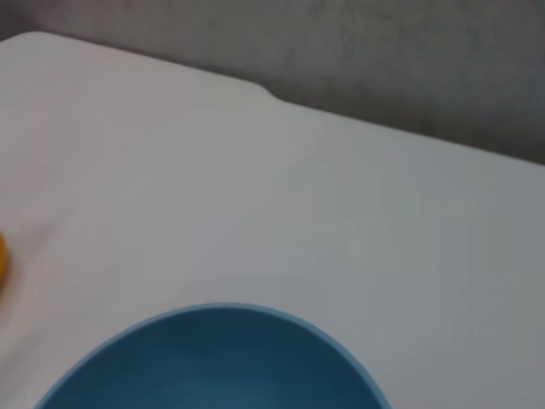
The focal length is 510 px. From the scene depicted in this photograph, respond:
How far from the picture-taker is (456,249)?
0.40 metres

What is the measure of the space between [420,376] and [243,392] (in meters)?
0.11

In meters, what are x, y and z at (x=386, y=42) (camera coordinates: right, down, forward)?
(0.112, -0.170, 0.538)

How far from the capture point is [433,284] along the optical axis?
1.223ft

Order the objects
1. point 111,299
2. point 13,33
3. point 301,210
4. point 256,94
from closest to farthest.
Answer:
point 111,299 < point 301,210 < point 256,94 < point 13,33

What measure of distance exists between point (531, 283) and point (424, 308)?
0.09 m

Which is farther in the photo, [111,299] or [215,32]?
[215,32]

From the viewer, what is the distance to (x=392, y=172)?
48.6 centimetres

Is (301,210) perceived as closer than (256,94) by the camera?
Yes

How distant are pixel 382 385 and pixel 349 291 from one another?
75 mm

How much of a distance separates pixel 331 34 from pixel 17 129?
355 mm

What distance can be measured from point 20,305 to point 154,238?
0.347ft

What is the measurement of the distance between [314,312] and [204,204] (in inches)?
5.95

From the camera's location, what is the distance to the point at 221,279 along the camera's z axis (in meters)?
0.38

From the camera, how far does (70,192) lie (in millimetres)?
467

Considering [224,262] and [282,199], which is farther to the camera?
[282,199]

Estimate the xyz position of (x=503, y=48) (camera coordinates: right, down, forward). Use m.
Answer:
(0.209, -0.146, 0.484)

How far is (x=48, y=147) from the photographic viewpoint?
0.53 m

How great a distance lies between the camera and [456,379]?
311mm

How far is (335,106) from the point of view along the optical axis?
0.62 meters

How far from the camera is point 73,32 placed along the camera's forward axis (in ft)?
2.57

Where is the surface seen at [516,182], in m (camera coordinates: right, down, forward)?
(0.214, -0.021, 0.469)

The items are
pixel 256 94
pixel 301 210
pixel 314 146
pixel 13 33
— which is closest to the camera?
pixel 301 210
